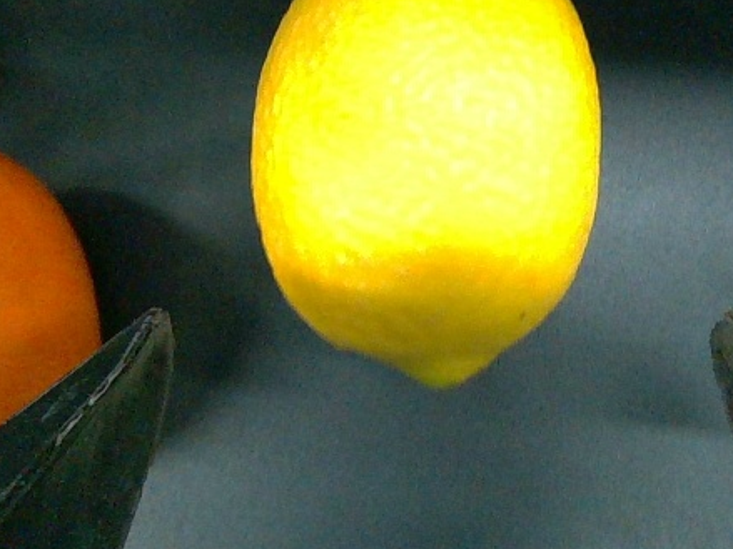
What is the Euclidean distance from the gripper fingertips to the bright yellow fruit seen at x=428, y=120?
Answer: ~0.033 metres
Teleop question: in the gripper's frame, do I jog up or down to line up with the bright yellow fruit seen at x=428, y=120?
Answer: up
